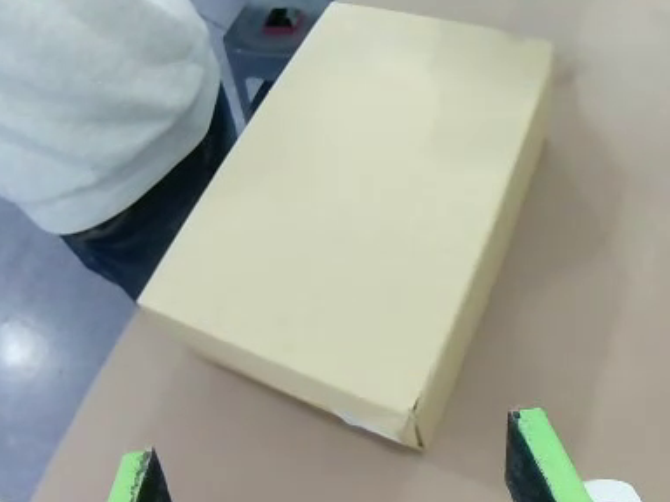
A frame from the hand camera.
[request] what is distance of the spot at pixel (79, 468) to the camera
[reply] 51.9 centimetres
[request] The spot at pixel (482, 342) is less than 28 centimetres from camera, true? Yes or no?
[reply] no
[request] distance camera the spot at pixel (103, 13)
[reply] 58.0 centimetres
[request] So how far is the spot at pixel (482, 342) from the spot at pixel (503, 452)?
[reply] 9.4 centimetres
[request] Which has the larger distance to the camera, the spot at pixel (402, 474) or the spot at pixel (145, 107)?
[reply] the spot at pixel (145, 107)
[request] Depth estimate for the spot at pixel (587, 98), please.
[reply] 61.1 centimetres
